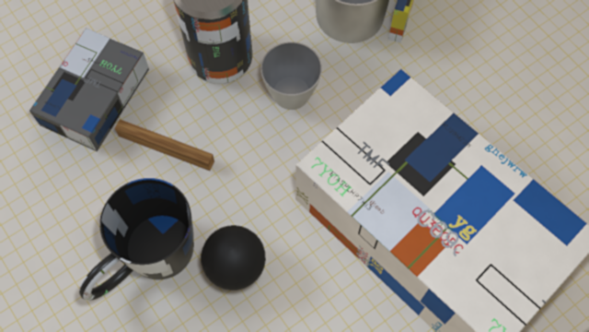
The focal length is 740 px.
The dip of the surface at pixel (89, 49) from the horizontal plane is 0°.
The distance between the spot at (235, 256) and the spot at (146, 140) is 15.9 cm.
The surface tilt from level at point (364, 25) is 87°.
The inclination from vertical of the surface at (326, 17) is 3°.
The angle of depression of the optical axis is 67°.
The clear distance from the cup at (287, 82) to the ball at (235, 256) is 12.9 cm.
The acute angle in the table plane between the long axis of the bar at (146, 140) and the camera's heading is 68°.
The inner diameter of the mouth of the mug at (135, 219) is 7.3 cm.
